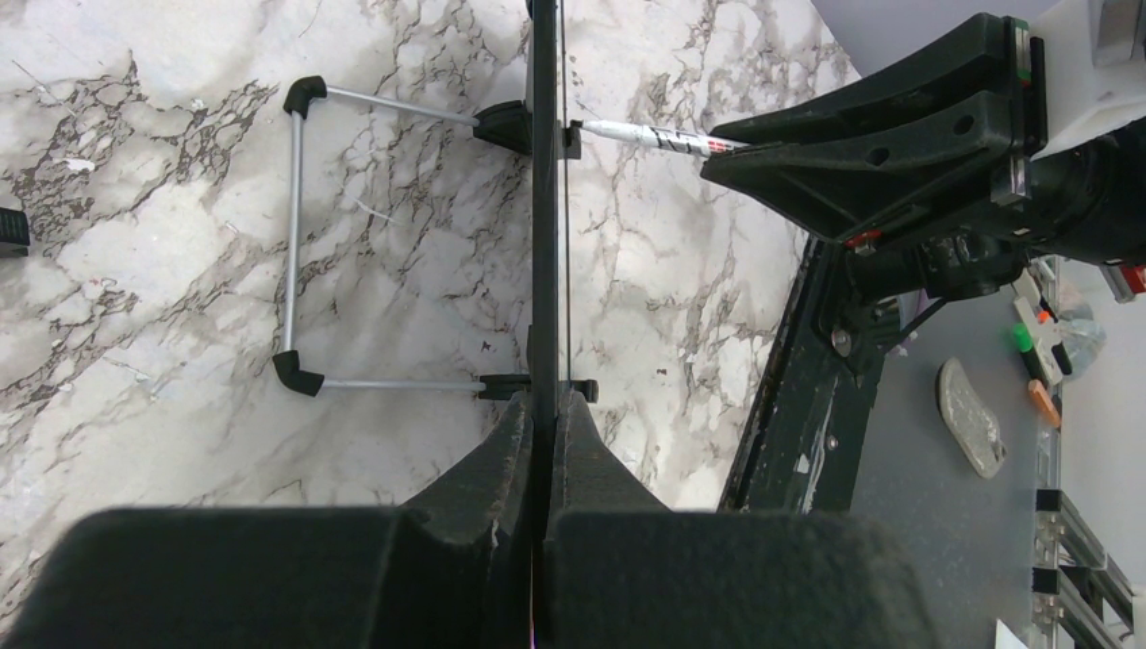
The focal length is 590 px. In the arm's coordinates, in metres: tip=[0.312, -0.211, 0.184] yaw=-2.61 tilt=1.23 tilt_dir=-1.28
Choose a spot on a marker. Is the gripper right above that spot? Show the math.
Marker: pixel (650, 135)
Going straight down, the gripper lands at: (365, 452)
Offset right in the picture ~ 0.092 m
Offset up in the picture ~ 0.148 m
Picture right, in the arm's axes = (cos(yaw), sin(yaw)) = (cos(-2.61), sin(-2.61)) = (-0.862, -0.507)
Picture up, in the arm's axes = (-sin(yaw), cos(yaw)) = (0.507, -0.862)
Move = offset right * picture right + offset up * picture up = 0.092 * (-0.862, -0.507) + 0.148 * (0.507, -0.862) = (-0.004, -0.174) m
Target = tip + move = (0.312, -0.211) + (-0.004, -0.174) = (0.308, -0.385) m
Distance to move = sqrt((-0.004)**2 + (-0.174)**2) = 0.174 m
Lined up (within 0.02 m)? 0.174 >= 0.02, so no
